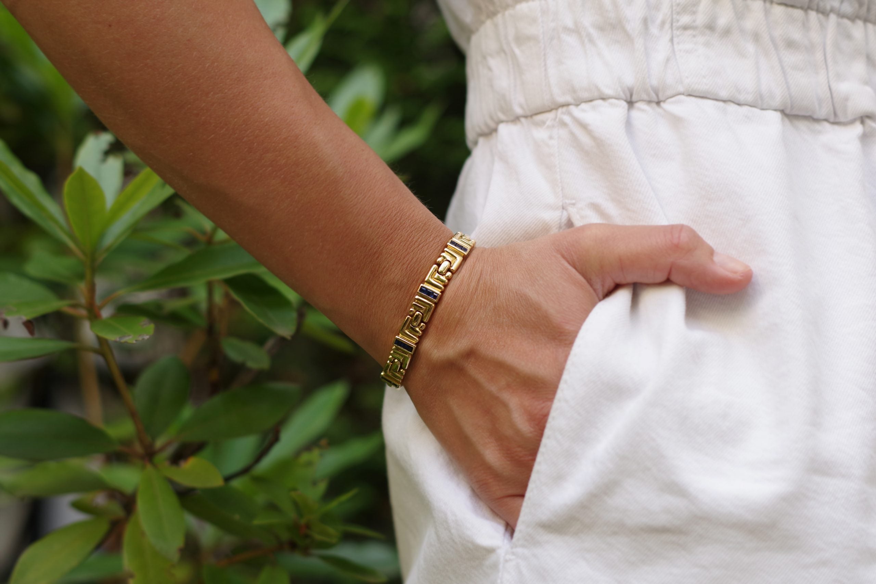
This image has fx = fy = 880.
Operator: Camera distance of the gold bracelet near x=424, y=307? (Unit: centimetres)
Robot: It's 33.2 cm away.
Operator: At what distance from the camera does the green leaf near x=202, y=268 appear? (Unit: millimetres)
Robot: 416 mm from the camera.
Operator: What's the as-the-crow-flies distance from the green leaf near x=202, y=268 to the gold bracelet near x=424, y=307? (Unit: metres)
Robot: The distance is about 0.136 m.
